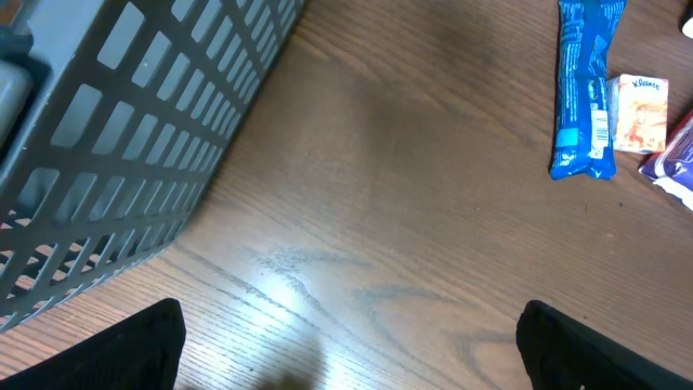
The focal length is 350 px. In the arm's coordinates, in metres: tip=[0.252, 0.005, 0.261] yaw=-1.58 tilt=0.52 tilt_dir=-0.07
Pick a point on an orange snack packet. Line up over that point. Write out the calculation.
Orange snack packet: at (639, 93)
Going straight down, the gripper lands at: (338, 245)
Gap right in the picture ≈ 0.303 m
Gap up in the picture ≈ 0.155 m
Picture right, in the arm's axes = (cos(yaw), sin(yaw)) = (cos(-1.58), sin(-1.58)) = (-0.009, -1.000)
Picture up, in the arm's axes = (-sin(yaw), cos(yaw)) = (1.000, -0.009)
Move = gap right × picture right + gap up × picture up = 0.303 × (-0.009, -1.000) + 0.155 × (1.000, -0.009) = (0.152, -0.304) m
New position = tip + move = (0.252, 0.005) + (0.152, -0.304) = (0.404, -0.299) m
Length of the move = √(0.152² + (-0.304)²) = 0.340 m
Lined up before the move (within 0.02 m)? 0.340 ≥ 0.02, so no
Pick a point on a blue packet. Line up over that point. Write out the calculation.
Blue packet: at (590, 16)
Going straight down, the gripper lands at: (338, 245)
Gap right in the picture ≈ 0.257 m
Gap up in the picture ≈ 0.235 m
Picture right, in the arm's axes = (cos(yaw), sin(yaw)) = (cos(-1.58), sin(-1.58)) = (-0.009, -1.000)
Picture up, in the arm's axes = (-sin(yaw), cos(yaw)) = (1.000, -0.009)
Move = gap right × picture right + gap up × picture up = 0.257 × (-0.009, -1.000) + 0.235 × (1.000, -0.009) = (0.233, -0.259) m
New position = tip + move = (0.252, 0.005) + (0.233, -0.259) = (0.485, -0.254) m
Length of the move = √(0.233² + (-0.259)²) = 0.348 m
Lined up before the move (within 0.02 m)? 0.348 ≥ 0.02, so no
